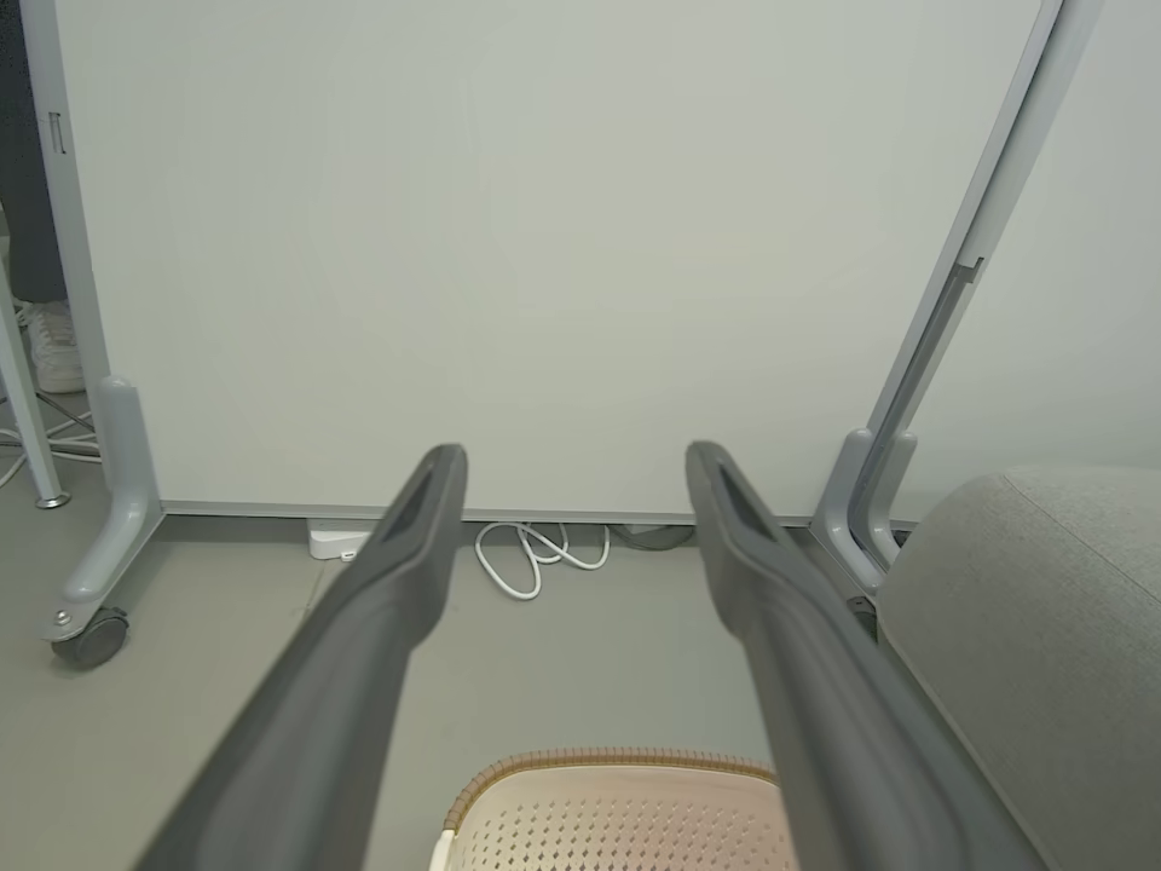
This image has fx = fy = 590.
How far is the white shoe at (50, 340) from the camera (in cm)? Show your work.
Actual size ≈ 16.7 cm
Endpoints: (43, 303), (61, 392)
Apparent size = √((61 − 43)² + (392 − 303)²) = 91 px
Distance from the camera = focal length × actual size ÷ apparent size = 590 × 16.7 ÷ 91 = 108.3 cm
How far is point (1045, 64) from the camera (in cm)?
64.7
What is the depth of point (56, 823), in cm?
46.4
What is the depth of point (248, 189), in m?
0.57
